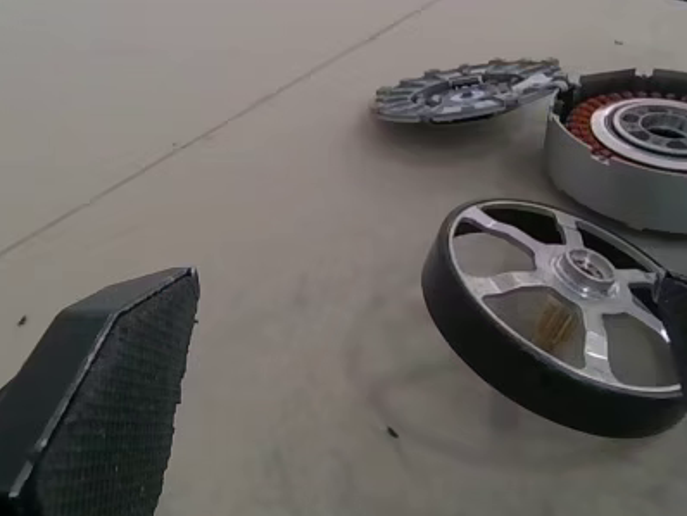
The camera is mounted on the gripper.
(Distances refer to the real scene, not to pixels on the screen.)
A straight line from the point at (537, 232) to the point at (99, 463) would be 174 mm long.
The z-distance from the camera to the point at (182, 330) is 95 mm.
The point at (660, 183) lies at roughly 232 mm from the camera.
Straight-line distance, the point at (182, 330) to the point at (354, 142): 221 mm.
